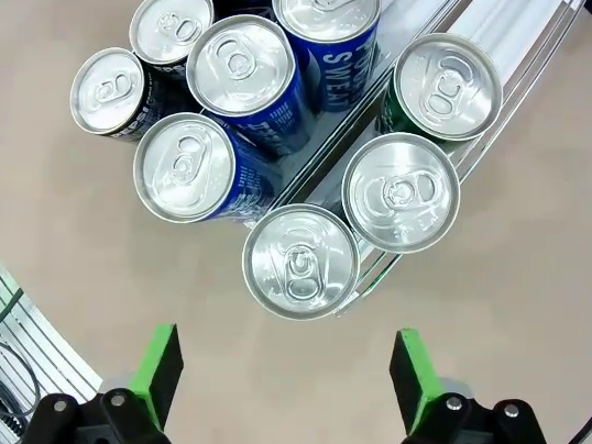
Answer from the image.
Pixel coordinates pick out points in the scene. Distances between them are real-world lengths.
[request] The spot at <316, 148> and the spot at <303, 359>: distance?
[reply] 173 mm
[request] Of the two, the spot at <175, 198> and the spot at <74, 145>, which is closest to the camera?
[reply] the spot at <175, 198>
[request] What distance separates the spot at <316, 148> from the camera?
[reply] 303 mm
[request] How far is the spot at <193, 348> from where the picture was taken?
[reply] 329 mm
